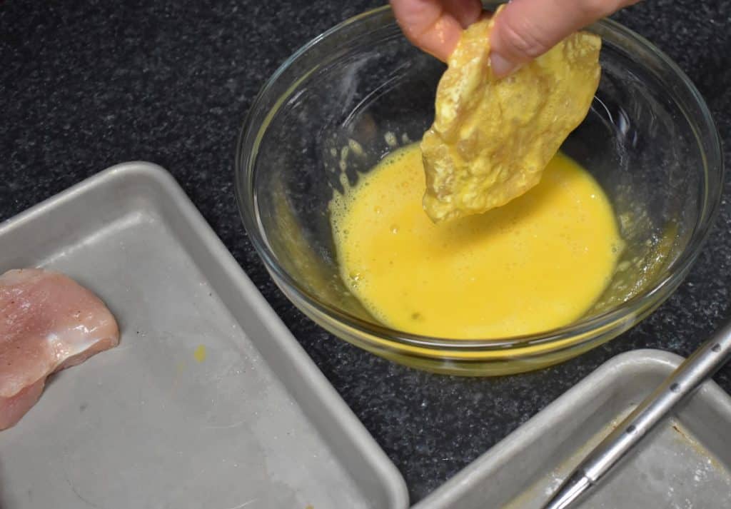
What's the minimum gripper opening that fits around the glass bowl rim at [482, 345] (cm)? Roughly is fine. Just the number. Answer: 22
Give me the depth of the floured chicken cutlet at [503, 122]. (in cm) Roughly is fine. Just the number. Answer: 69
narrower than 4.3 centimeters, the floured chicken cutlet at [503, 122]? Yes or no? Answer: no
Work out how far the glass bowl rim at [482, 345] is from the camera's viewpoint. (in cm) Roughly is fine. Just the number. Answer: 63
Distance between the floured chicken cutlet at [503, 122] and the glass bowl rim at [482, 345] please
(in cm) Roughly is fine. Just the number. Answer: 12
